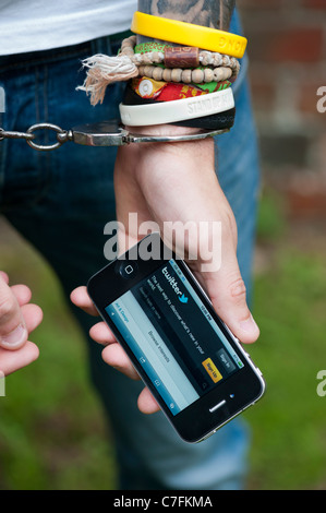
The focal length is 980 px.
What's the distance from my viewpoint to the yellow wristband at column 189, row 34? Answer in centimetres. 54.8 cm
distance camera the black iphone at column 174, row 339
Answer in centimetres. 61.2 cm
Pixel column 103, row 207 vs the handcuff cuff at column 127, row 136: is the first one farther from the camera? Yes
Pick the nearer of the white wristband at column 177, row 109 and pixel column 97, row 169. The white wristband at column 177, row 109
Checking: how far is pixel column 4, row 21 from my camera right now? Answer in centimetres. 58.2 cm
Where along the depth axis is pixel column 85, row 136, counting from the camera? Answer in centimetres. 56.8 cm
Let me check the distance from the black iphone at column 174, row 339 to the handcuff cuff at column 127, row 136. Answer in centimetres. 13.3 cm
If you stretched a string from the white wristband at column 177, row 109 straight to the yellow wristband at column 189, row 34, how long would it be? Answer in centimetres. 4.2 cm
